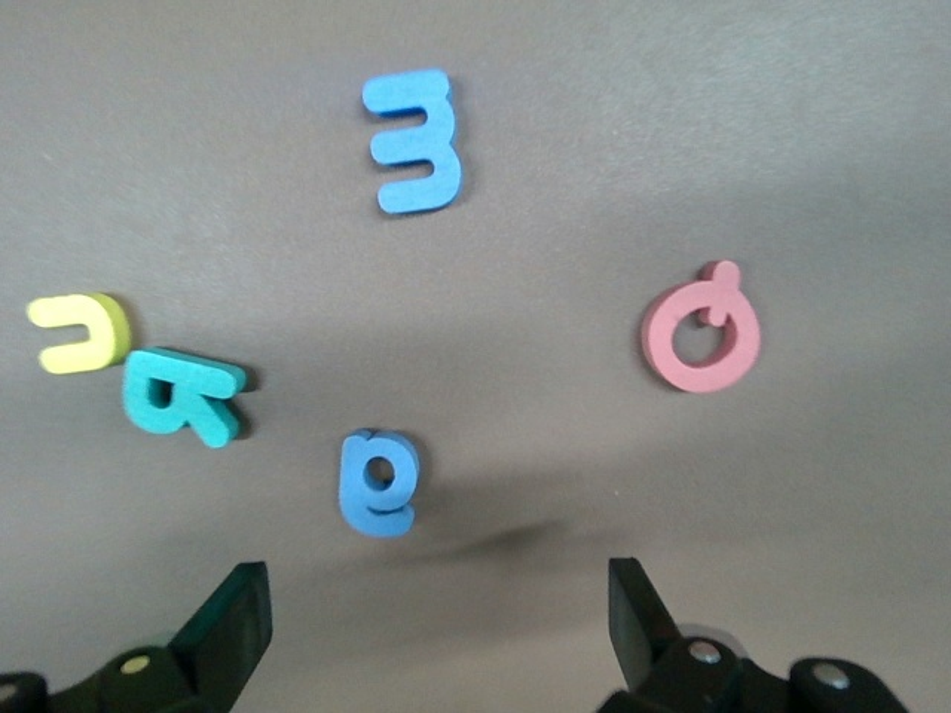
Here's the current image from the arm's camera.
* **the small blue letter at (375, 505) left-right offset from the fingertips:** Left 22mm
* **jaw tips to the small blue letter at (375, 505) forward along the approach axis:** 21mm
